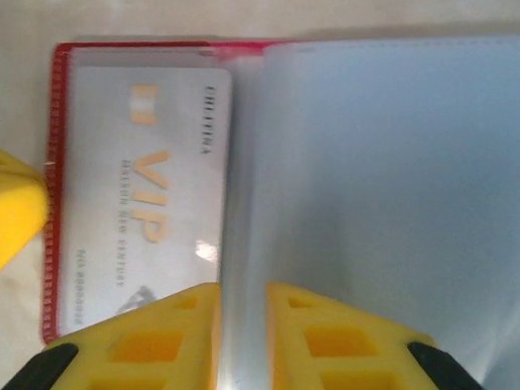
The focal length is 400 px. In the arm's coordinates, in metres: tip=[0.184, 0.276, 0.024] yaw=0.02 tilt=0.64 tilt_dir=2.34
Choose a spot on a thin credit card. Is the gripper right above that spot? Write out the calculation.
Thin credit card: at (145, 150)
Where the gripper would land: (260, 289)
Offset right in the image ≈ -0.032 m
Offset up in the image ≈ 0.037 m
Image right, in the arm's axes = (cos(yaw), sin(yaw)) = (cos(0.02), sin(0.02)) = (1.000, 0.020)
Image up, in the arm's axes = (-sin(yaw), cos(yaw)) = (-0.020, 1.000)
Move = offset right × image right + offset up × image up = -0.032 × (1.000, 0.020) + 0.037 × (-0.020, 1.000) = (-0.033, 0.036) m
New position = tip + move = (0.184, 0.276) + (-0.033, 0.036) = (0.151, 0.312) m
Distance to move = √((-0.033)² + 0.036²) = 0.049 m
Lined up (within 0.02 m)? 0.049 ≥ 0.02, so no
